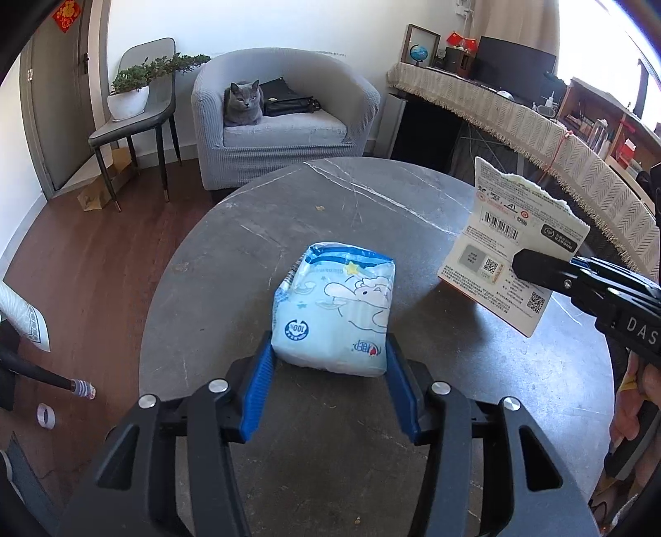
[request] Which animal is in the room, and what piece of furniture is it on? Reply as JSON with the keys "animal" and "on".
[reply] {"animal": "cat", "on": "armchair"}
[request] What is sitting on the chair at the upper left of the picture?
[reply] A potted green plant
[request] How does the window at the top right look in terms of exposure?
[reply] Very bright, overexposed
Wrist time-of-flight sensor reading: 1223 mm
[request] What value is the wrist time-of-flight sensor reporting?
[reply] The wrist time-of-flight sensor is reporting 1223 mm.
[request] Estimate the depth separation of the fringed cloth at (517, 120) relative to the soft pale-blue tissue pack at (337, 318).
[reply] 0.485 m
